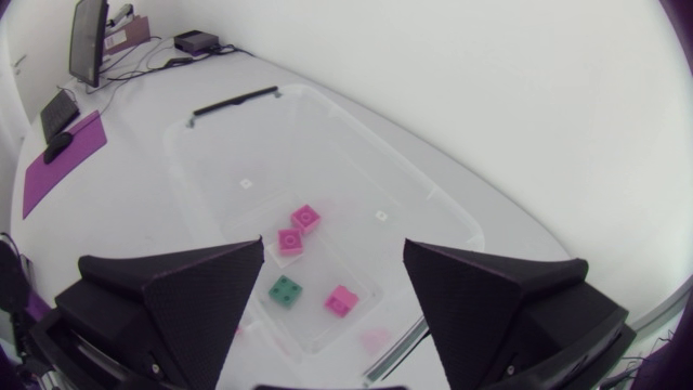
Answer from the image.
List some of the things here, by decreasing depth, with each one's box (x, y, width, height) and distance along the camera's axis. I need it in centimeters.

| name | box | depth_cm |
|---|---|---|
| small black box | [174, 30, 45, 25] | 70.6 |
| pink toy block | [291, 205, 30, 29] | 35.0 |
| pink toy block | [278, 229, 25, 27] | 32.5 |
| clear plastic container | [165, 84, 319, 292] | 31.6 |
| pink toy block | [324, 285, 34, 32] | 27.7 |
| green toy block | [269, 275, 33, 34] | 27.3 |

